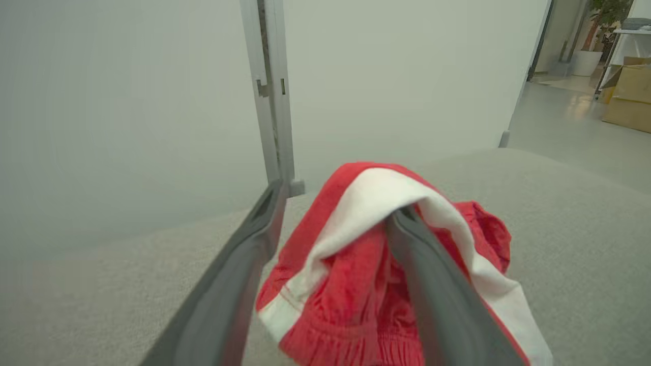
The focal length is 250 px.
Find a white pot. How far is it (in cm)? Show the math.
Pixel: (585, 62)
Edges: (585, 76), (586, 50)
Size in pixels = √((586 − 585)² + (76 − 50)²) = 26 px
Physical size ≈ 36.4 cm
Depth = focal length × physical size / size in pixels = 250 × 36.4 / 26 = 350.0 cm
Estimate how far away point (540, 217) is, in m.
0.326
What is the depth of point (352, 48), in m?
0.587
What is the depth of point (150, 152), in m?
0.493
